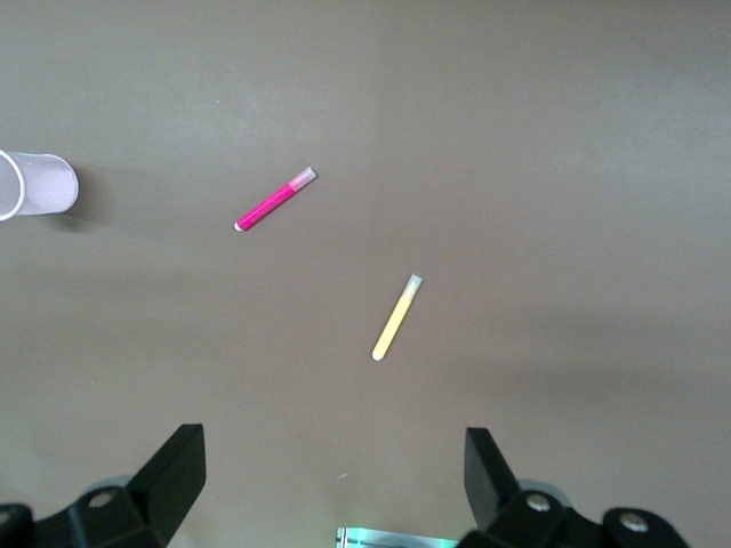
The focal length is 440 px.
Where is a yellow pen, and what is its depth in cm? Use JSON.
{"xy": [398, 317], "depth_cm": 60.9}
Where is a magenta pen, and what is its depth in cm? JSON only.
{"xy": [274, 199], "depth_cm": 59.5}
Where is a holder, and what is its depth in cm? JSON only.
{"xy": [41, 185], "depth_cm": 55.1}
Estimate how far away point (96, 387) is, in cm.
67.6
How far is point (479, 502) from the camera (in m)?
0.13
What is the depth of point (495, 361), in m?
0.61
